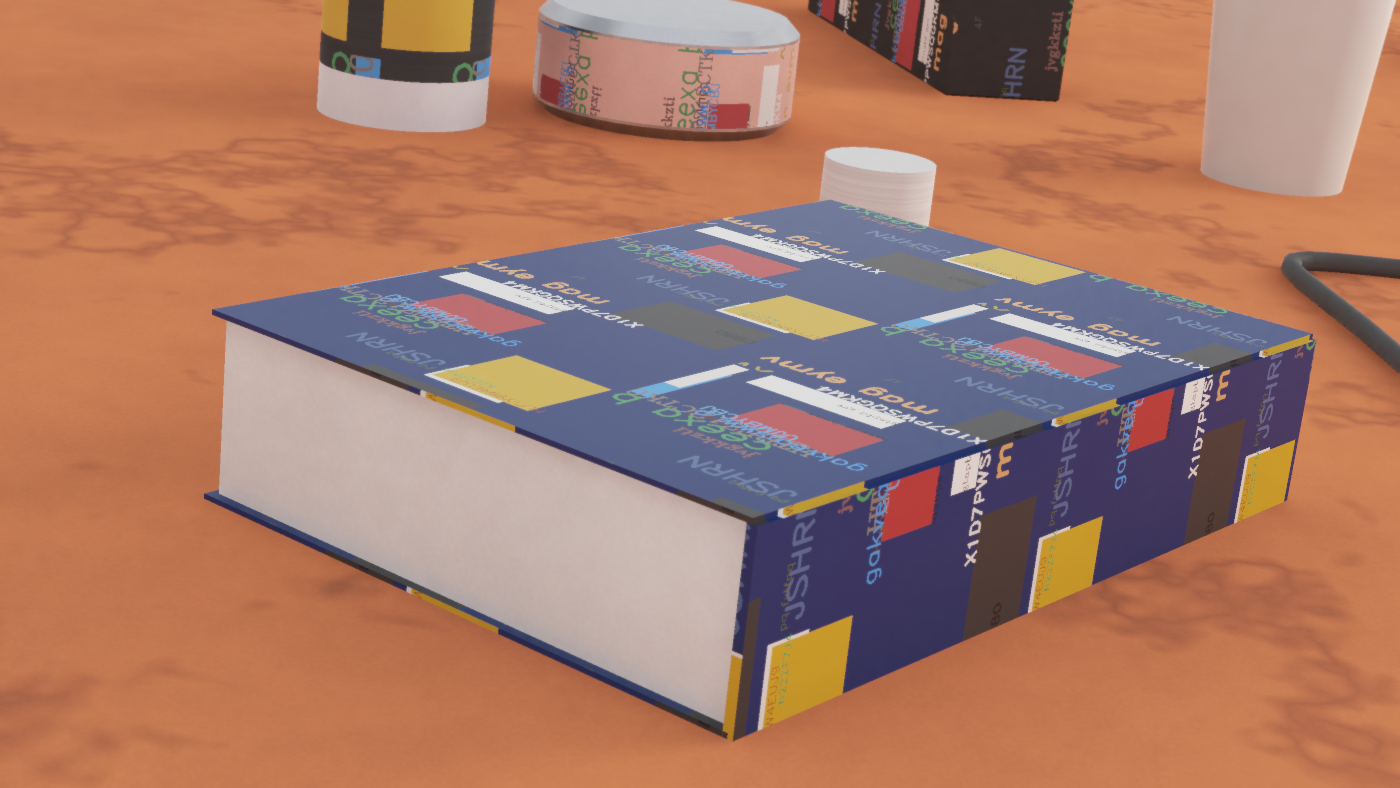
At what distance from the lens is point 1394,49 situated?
1128 mm

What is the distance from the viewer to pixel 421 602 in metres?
0.387

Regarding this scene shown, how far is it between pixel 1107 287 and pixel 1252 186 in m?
0.305

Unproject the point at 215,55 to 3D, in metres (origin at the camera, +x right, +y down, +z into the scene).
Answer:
(-0.163, -0.114, 0.814)

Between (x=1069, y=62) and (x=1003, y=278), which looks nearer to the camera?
(x=1003, y=278)

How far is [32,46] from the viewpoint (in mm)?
796

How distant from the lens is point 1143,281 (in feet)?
2.109

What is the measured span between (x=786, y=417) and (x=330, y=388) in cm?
7.5

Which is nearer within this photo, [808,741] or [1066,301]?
[808,741]

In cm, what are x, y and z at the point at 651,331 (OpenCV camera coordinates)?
(-0.9, -1.1, 42.4)

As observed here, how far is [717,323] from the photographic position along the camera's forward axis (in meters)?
0.434

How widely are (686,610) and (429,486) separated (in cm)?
5.5

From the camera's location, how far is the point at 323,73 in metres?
0.738

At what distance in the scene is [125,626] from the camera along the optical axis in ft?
1.201

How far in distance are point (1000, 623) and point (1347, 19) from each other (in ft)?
1.352

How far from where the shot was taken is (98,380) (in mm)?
476

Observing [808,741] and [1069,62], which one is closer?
[808,741]
